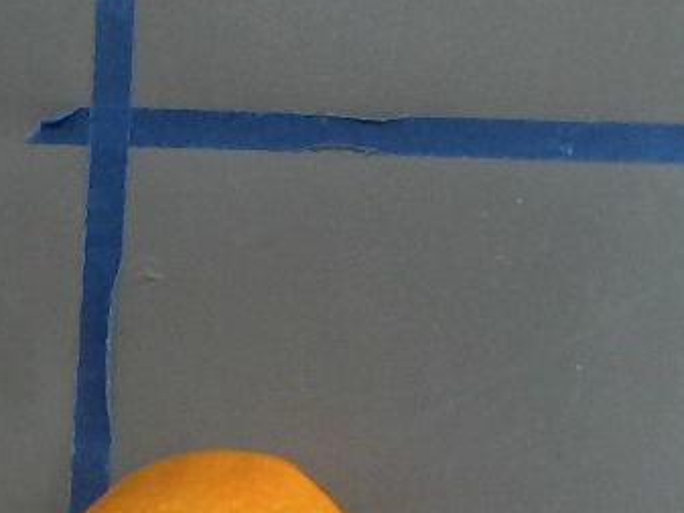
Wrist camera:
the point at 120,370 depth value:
9.1 inches
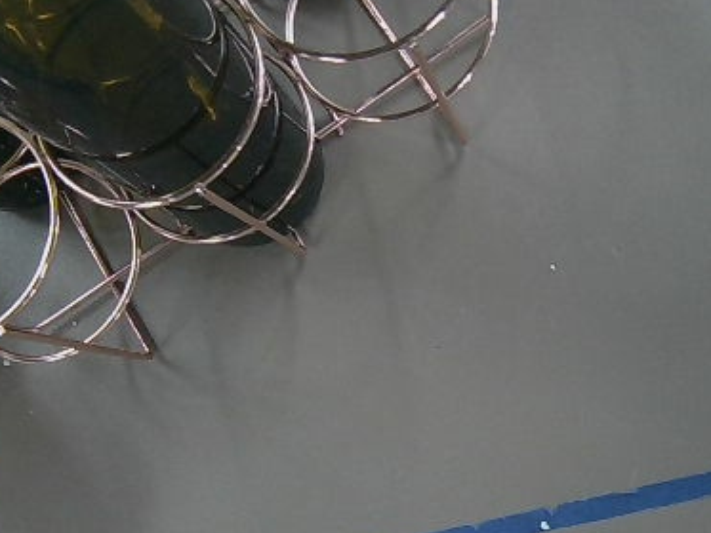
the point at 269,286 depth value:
16.2 inches
